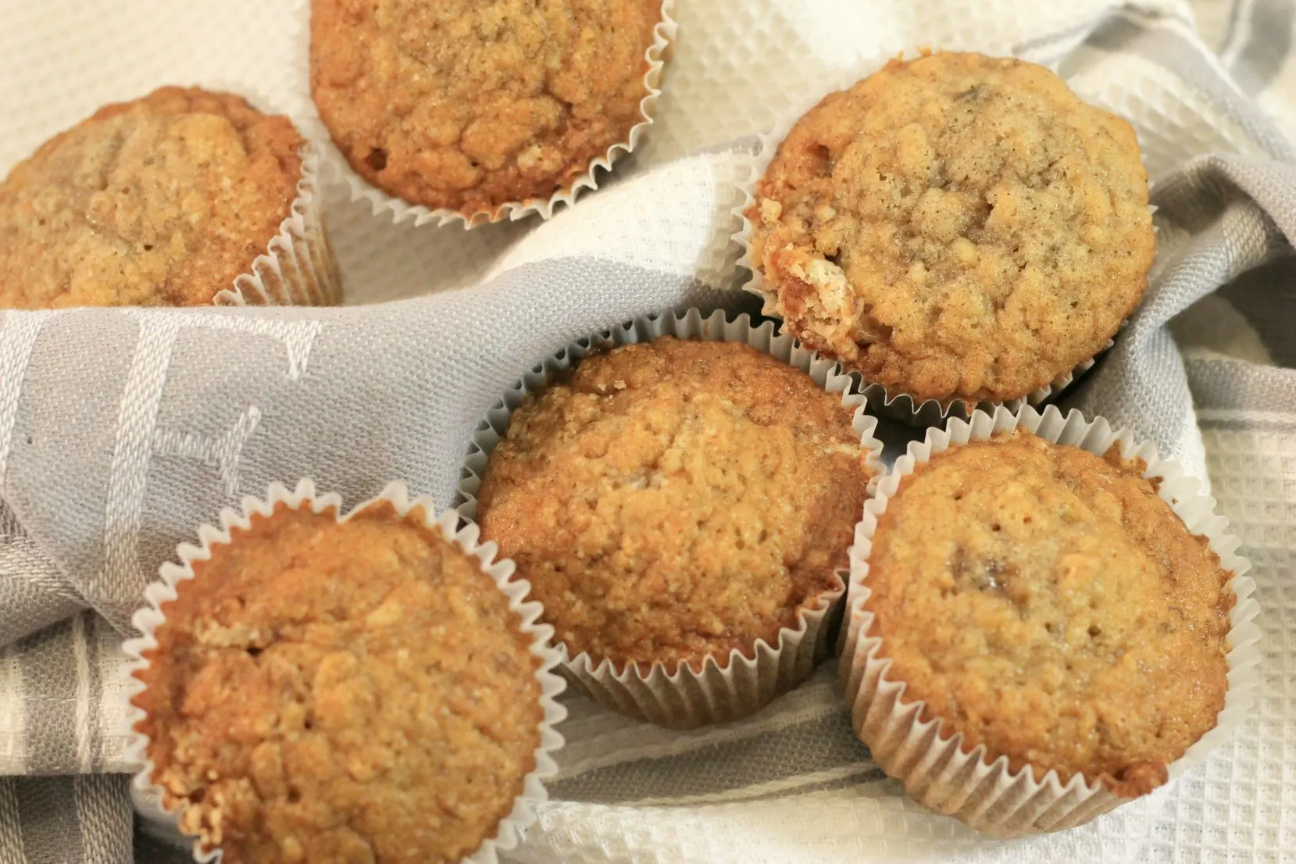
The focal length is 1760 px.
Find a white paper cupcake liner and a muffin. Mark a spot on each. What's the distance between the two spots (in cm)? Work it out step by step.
White paper cupcake liner: at (930, 740), depth ≈ 27.8 cm
Muffin: at (1036, 627), depth ≈ 27.4 cm
Difference across the image ≈ 2.4 cm
Depth difference = 27.8 − 27.4 = 0.4 cm
Straight-line distance = √(difference across the image² + depth difference²) = √(2.4² + 0.4²) = 2.4 cm
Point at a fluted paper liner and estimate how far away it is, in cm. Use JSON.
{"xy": [731, 671], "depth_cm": 29.6}
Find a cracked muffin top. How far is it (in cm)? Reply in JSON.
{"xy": [676, 500], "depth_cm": 29.3}
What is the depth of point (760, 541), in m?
0.295
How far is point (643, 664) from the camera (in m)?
0.297
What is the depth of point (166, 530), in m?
0.289
